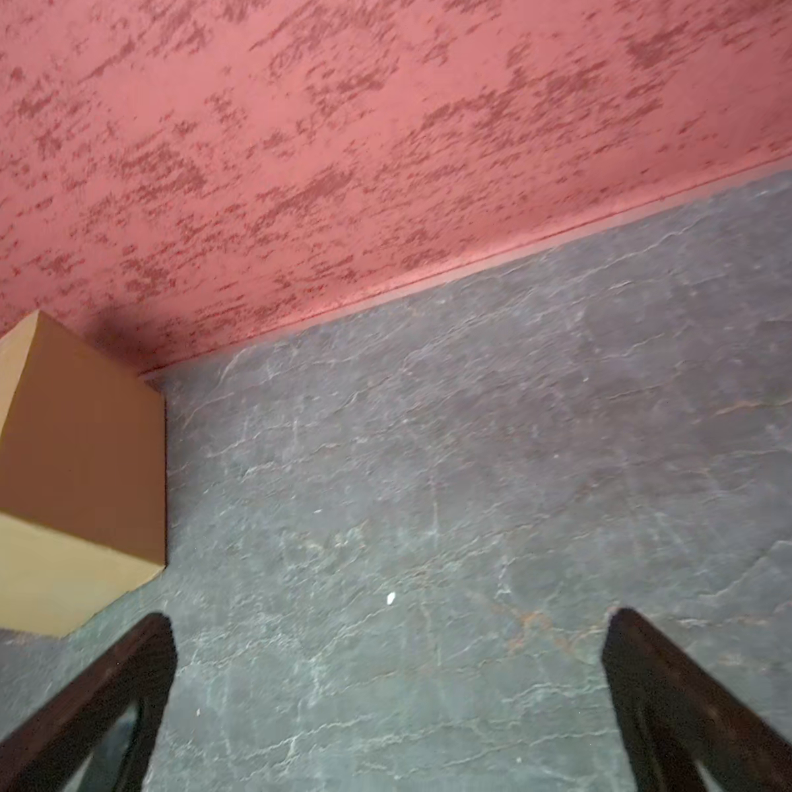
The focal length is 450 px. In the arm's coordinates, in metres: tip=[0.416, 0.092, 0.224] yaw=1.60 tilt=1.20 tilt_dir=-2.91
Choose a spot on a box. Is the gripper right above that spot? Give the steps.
Box: at (32, 480)
Where the gripper would land: (559, 715)
Error right in the image ≈ -0.338 m
Error up in the image ≈ 0.148 m
Image right, in the arm's axes = (cos(yaw), sin(yaw)) = (cos(1.60), sin(1.60)) = (-0.029, 1.000)
Image up, in the arm's axes = (-sin(yaw), cos(yaw)) = (-1.000, -0.029)
Move = error right × image right + error up × image up = -0.338 × (-0.029, 1.000) + 0.148 × (-1.000, -0.029) = (-0.138, -0.342) m
Target = tip + move = (0.416, 0.092) + (-0.138, -0.342) = (0.278, -0.250) m
Length of the move = √((-0.138)² + (-0.342)²) = 0.369 m
Lined up (within 0.02 m)? 0.369 ≥ 0.02, so no
